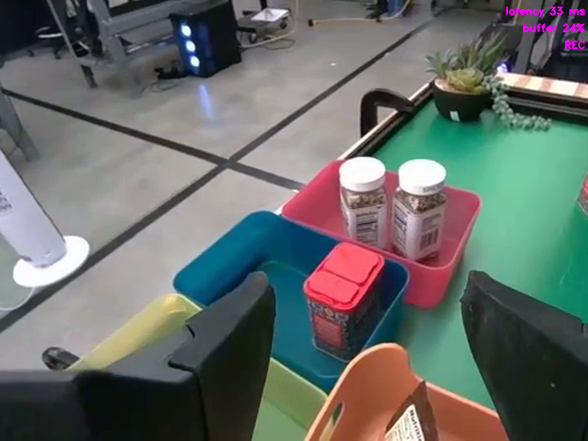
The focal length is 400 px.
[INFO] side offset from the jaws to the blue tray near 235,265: 11.0 cm to the left.
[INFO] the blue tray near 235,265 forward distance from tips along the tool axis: 27.8 cm.
